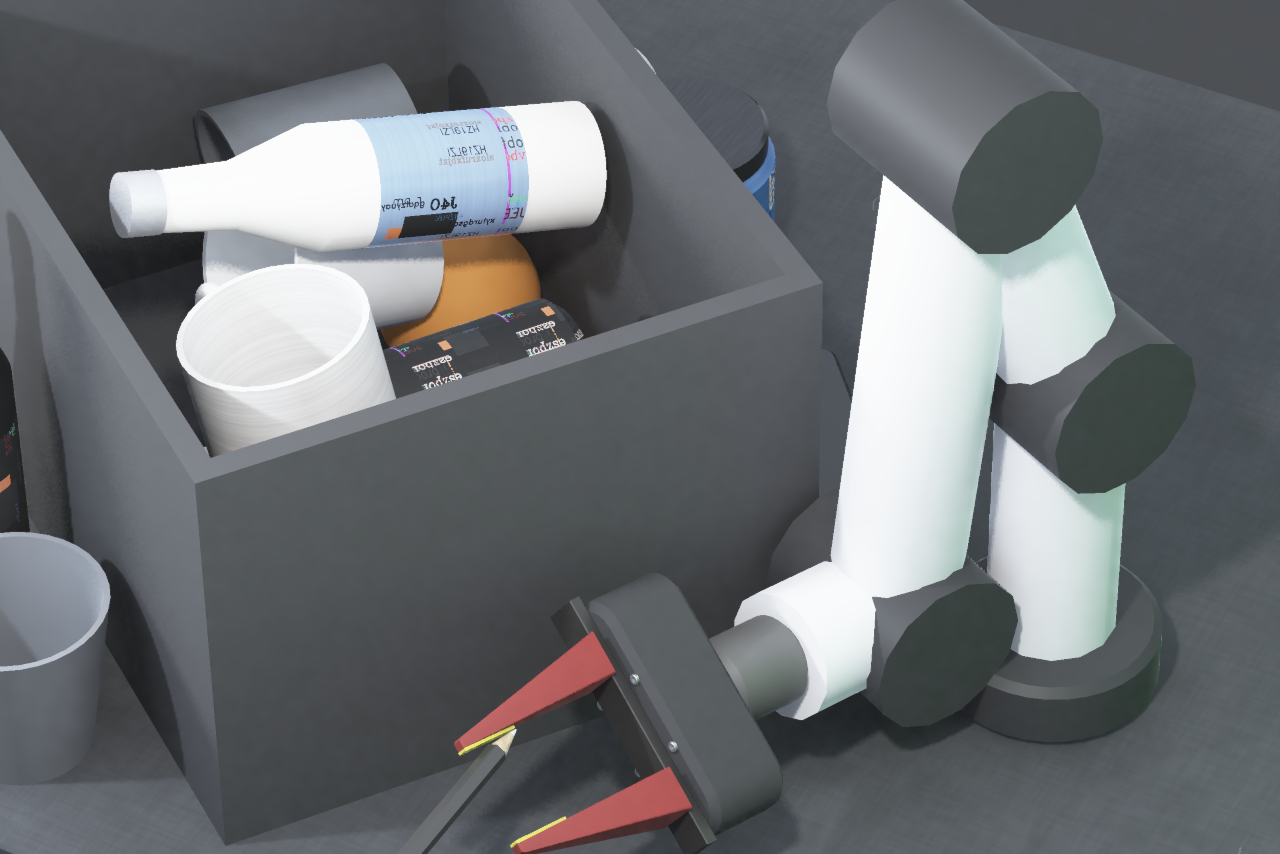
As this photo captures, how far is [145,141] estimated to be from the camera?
265.8 cm

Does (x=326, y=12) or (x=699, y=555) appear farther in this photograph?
(x=326, y=12)

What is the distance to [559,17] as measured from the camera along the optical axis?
2540 millimetres

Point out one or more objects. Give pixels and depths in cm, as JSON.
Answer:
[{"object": "bottle", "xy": [385, 181], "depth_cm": 245.9}]

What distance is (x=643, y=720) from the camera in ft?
7.668

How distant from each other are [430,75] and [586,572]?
40.0 centimetres

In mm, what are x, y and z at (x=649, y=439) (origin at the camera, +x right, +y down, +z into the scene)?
(4, 6, 2376)

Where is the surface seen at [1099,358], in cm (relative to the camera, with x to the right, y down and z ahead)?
(20.0, -3.0, 231.9)

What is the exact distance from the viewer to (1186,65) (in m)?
4.276

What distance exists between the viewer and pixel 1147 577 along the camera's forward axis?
2.542 metres

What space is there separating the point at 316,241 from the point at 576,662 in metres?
0.260

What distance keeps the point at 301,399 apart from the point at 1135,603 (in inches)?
16.25

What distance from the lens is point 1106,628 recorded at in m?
2.453

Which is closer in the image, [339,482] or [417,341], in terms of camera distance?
[339,482]

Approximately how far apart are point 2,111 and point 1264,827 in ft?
2.321

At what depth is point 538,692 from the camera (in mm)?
2319

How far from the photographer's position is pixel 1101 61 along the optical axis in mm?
2844

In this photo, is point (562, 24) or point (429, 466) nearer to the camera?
point (429, 466)
